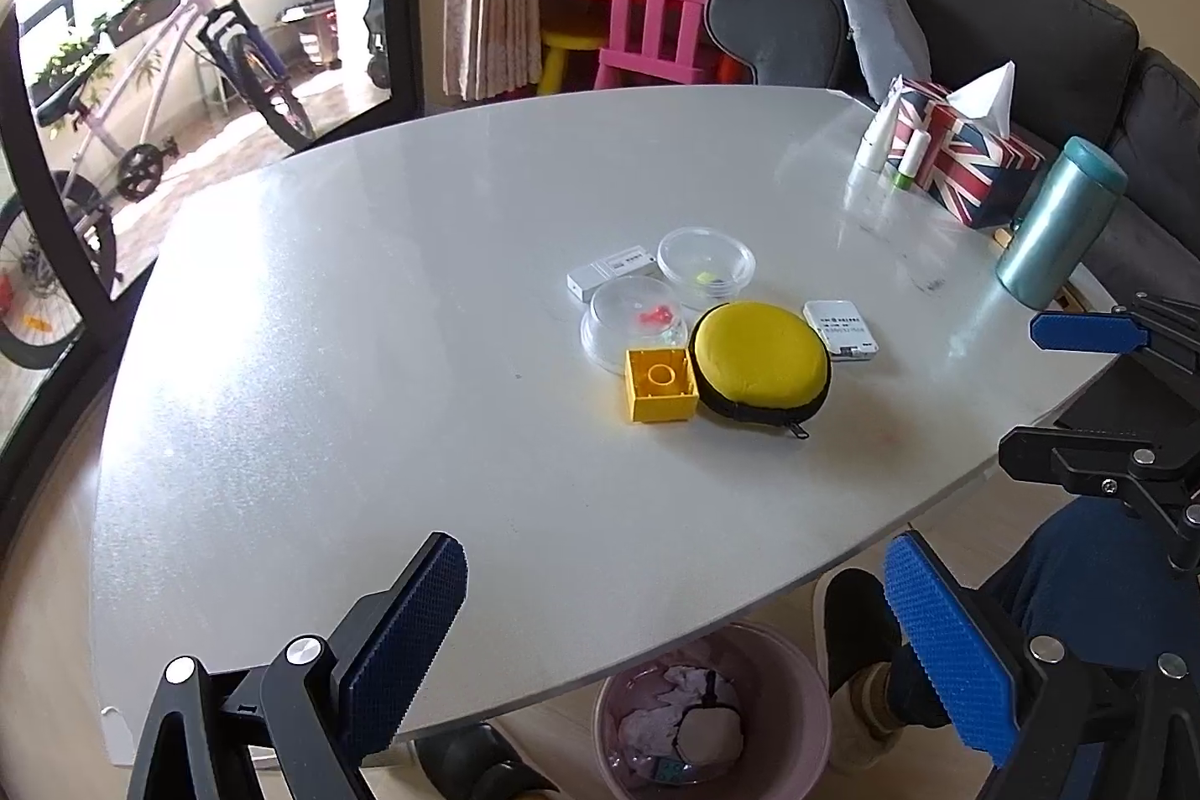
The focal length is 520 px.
1. How wide is the yellow toy brick from the gripper's point of view (mm)?
About 35 mm.
2. How wide does the hand have to open to take the yellow disc @ (755, 354) (mm)?
I'd put it at 70 mm.
3. From where this photo was taken, how far away is the yellow disc @ (755, 354) (mm)?
259 mm from the camera.
4. Which object, the pink bin @ (784, 695) or the yellow toy brick, has more distance to the camera?
The pink bin, by depth.
